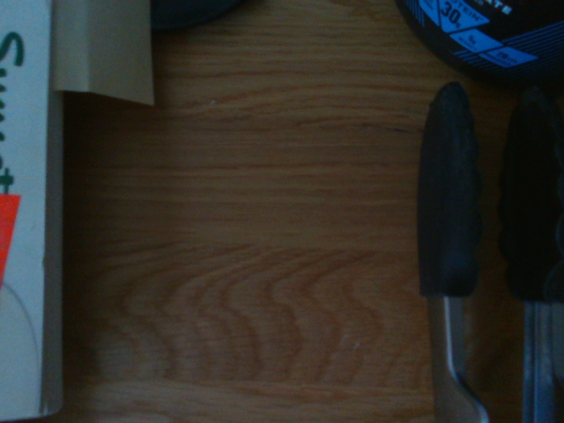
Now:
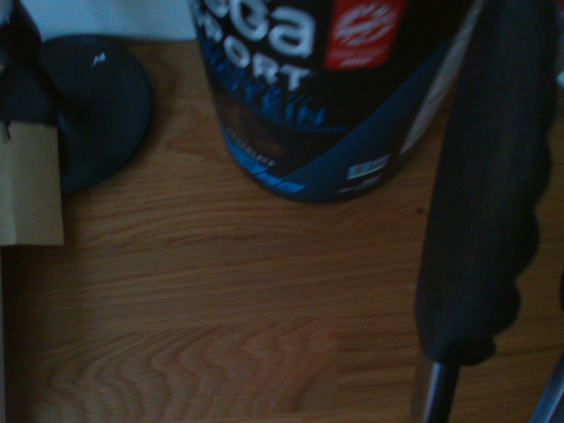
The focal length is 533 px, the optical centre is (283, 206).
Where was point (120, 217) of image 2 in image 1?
[230, 79]
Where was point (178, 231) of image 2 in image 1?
[313, 109]
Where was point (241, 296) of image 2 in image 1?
[399, 211]
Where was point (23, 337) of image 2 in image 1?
[84, 235]
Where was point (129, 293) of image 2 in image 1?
[240, 190]
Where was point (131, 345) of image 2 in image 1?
[242, 263]
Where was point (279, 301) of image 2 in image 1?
hidden
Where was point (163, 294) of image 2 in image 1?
[289, 197]
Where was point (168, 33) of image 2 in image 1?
out of view
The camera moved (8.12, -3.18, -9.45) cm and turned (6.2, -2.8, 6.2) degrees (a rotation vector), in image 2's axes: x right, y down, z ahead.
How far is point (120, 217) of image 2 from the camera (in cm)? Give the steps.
Same point in image 1: (230, 79)
Lens distortion: small
Without the rotation = (230, 79) rotated by (-6.2, 2.8, -6.2) degrees = (247, 144)
Shift in x = 247 − 120 = 127 px
Pixels from centre = 247 − 283 = -36 px
Depth = (focal length × move right − pixels from centre × move ahead) ÷ shift = (533 × 8.12 − (-36) × (-9.45)) ÷ 127 = (4327.96 − 340.2) ÷ 127 = 3987.76 ÷ 127 = 31.4 cm
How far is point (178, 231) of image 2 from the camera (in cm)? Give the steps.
Same point in image 1: (313, 109)
Lens distortion: small
Without the rotation = (313, 109) rotated by (-6.2, 2.8, -6.2) degrees = (331, 163)
Shift in x = 331 − 178 = 153 px
Pixels from centre = 331 − 283 = 48 px
Depth = (focal length × move right − pixels from centre × move ahead) ÷ shift = (533 × 8.12 − 48 × (-9.45)) ÷ 153 = (4327.96 − (-453.6)) ÷ 153 = 4781.56 ÷ 153 = 31.3 cm
